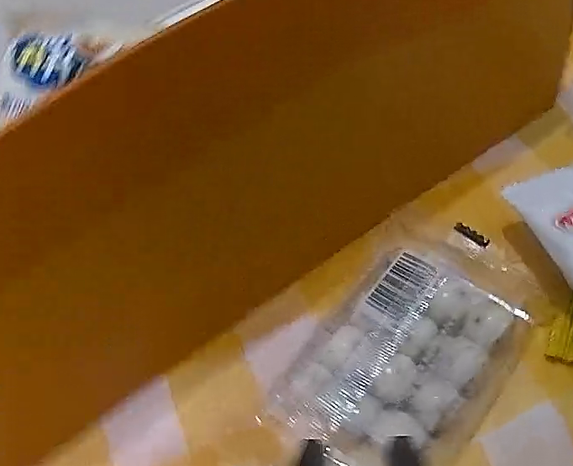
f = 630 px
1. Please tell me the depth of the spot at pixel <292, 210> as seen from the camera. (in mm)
205 mm
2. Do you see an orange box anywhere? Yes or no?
yes
